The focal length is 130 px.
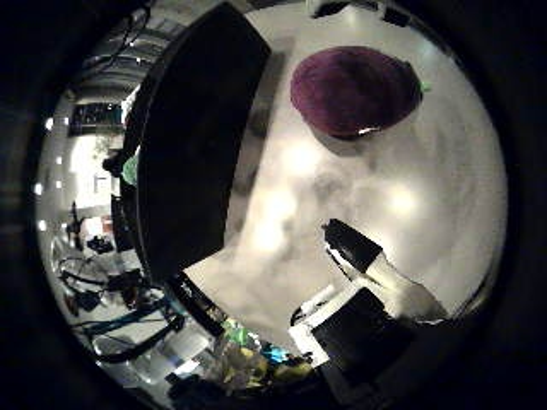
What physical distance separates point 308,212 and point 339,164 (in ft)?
0.227

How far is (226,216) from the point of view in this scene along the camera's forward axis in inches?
8.47

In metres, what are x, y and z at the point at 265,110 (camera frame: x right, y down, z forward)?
(-0.009, -0.139, 0.168)

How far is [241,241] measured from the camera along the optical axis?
210 mm

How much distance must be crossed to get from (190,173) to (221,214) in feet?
0.298

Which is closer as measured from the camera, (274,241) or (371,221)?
(371,221)

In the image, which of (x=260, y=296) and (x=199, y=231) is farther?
(x=260, y=296)

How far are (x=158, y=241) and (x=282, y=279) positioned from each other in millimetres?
179

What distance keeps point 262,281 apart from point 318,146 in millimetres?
225

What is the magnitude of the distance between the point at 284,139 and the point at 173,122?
13.1 centimetres

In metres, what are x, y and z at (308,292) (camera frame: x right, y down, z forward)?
(0.056, 0.139, 0.167)

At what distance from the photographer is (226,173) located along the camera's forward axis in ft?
0.601

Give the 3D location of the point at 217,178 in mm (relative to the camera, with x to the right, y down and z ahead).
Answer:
(-75, -33, 170)

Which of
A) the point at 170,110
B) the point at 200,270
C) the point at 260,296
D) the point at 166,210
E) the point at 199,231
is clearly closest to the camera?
the point at 170,110

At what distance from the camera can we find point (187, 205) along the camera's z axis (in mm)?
136

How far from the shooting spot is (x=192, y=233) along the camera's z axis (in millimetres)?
155

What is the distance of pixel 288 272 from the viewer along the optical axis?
0.178m

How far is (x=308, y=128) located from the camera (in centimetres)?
14.7

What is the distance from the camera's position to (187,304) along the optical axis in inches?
11.88

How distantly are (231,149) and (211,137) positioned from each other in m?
0.042

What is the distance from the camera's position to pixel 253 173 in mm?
187

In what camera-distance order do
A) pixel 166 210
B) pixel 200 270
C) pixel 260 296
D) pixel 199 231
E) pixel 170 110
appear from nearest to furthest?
pixel 170 110, pixel 166 210, pixel 199 231, pixel 260 296, pixel 200 270

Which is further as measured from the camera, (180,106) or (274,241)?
(274,241)
